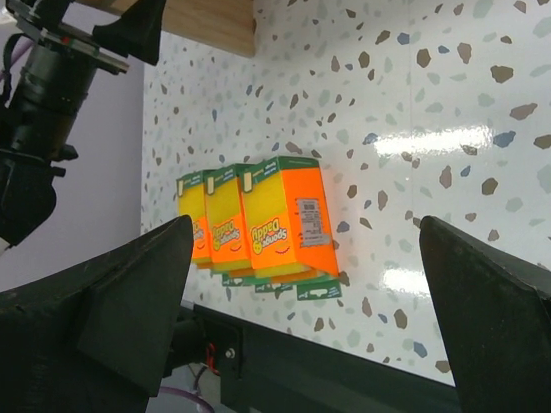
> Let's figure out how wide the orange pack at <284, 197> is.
approx. 9.2cm
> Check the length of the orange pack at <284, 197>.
approx. 13.7cm
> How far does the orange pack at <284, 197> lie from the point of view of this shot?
approx. 41.1cm
